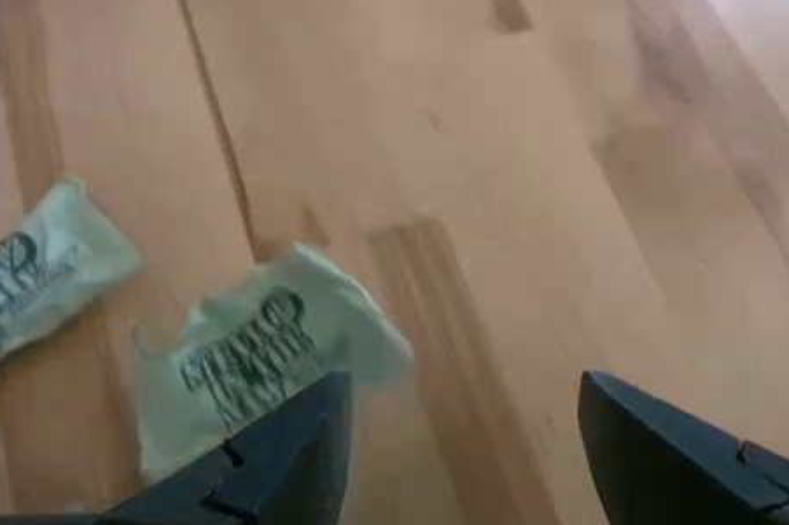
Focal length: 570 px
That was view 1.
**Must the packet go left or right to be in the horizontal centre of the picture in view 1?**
right

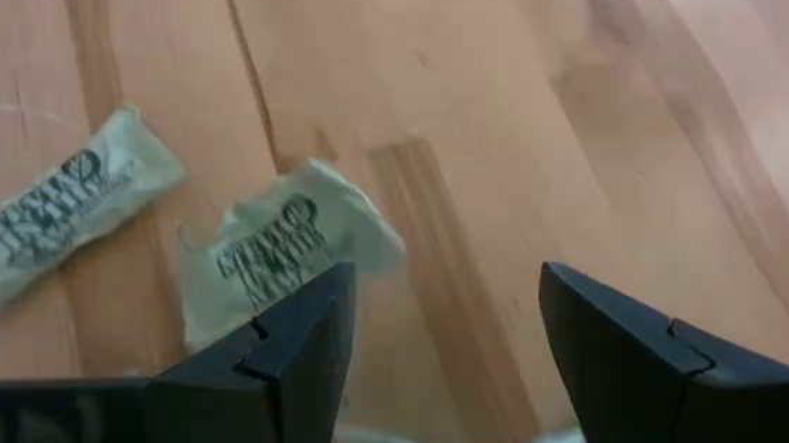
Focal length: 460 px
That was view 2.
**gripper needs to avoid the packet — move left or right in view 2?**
right

